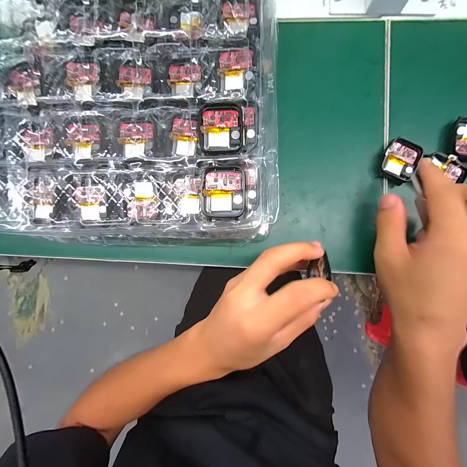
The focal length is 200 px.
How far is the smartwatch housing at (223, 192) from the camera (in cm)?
16.7
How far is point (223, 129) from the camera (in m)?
0.167
